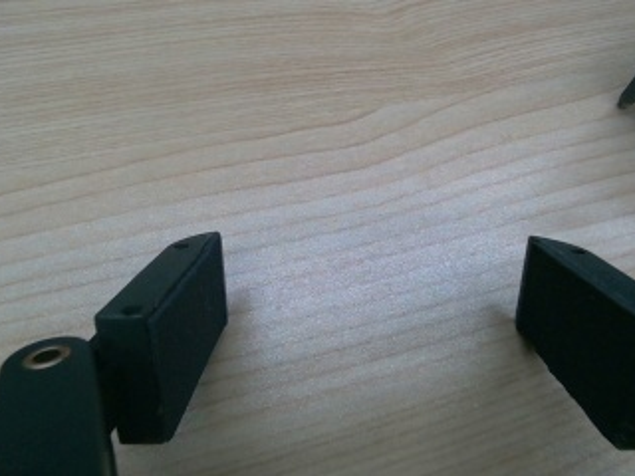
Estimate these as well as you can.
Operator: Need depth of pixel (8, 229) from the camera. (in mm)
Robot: 121mm.
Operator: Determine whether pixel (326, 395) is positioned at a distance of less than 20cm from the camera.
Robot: Yes.
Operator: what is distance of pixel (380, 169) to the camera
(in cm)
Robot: 12.8cm.
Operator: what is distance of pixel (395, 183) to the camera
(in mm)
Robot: 126mm.
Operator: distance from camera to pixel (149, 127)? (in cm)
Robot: 13.7cm.
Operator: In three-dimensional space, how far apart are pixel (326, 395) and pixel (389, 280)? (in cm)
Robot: 3.3cm.
